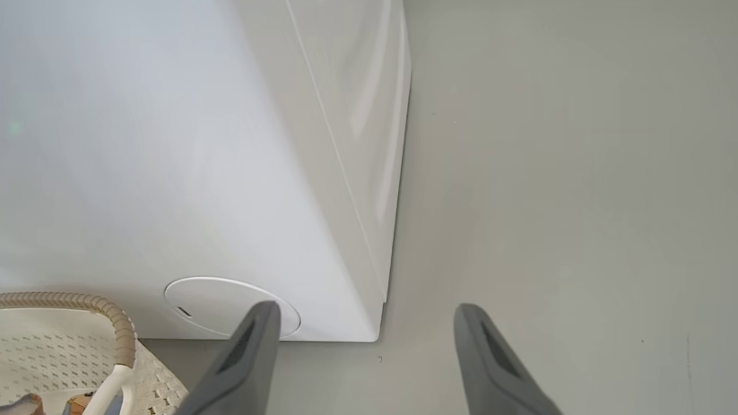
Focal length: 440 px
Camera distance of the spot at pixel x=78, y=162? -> Estimated at 22.3 cm.
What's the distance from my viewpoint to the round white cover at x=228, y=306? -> Maybe 32.8 cm.
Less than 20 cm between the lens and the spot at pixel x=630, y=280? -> No.
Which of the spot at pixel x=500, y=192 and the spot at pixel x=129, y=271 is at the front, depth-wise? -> Closer: the spot at pixel x=129, y=271
